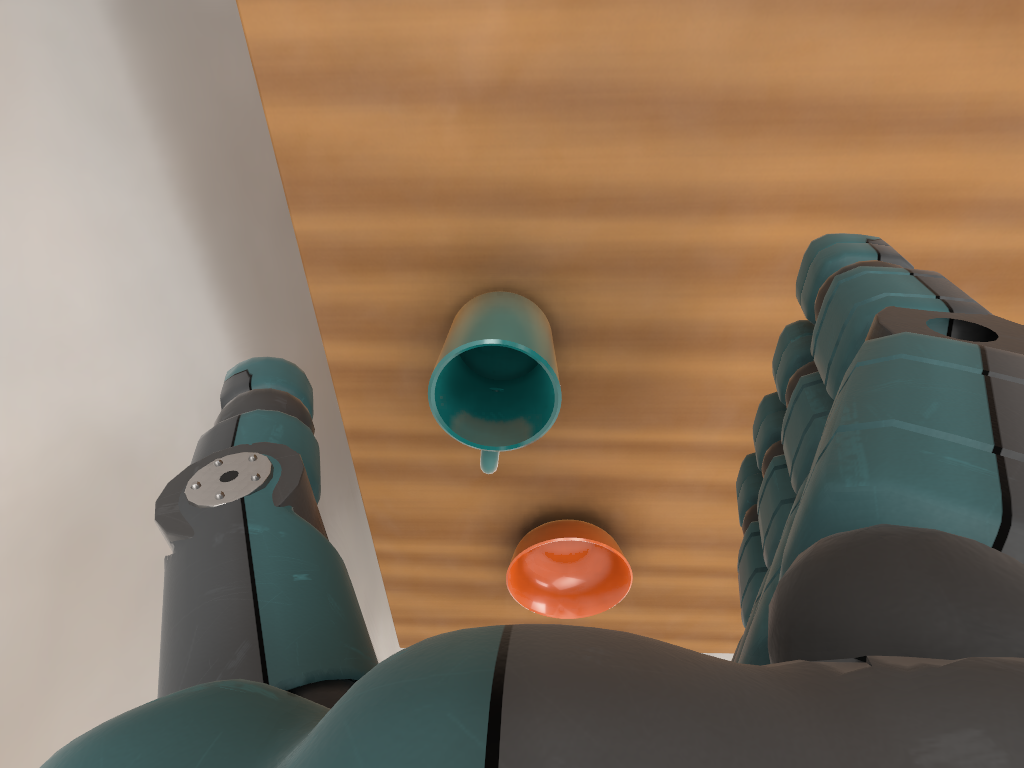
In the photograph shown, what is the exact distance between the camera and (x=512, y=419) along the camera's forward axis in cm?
28.6

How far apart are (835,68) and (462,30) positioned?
0.183 meters

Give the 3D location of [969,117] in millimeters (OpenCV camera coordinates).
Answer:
(232, -135, 243)

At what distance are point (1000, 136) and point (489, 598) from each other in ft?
1.578

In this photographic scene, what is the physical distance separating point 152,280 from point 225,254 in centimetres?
7.8

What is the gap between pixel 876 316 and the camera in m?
0.090

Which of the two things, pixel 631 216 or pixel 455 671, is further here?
pixel 631 216

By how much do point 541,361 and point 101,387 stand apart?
236 mm

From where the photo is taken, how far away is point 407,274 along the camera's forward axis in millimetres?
295

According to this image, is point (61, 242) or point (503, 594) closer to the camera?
point (61, 242)

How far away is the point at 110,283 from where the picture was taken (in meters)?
0.262

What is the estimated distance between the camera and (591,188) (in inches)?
10.46

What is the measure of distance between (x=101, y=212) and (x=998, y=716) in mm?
357

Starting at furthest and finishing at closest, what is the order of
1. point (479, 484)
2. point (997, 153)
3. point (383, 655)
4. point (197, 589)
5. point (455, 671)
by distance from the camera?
point (383, 655) > point (479, 484) > point (997, 153) > point (197, 589) > point (455, 671)

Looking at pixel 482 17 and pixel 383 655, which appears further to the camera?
pixel 383 655

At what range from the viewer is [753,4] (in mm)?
222

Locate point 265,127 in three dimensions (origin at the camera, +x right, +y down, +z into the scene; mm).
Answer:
(-215, -224, 418)

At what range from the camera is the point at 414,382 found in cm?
33.5

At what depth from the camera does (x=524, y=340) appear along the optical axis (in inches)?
9.43

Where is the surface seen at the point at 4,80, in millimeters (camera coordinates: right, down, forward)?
(-222, -133, 210)

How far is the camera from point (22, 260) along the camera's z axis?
0.217 meters

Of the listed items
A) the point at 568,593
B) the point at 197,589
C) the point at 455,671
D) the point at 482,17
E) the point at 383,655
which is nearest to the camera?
the point at 455,671

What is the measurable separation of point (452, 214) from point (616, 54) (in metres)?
0.114
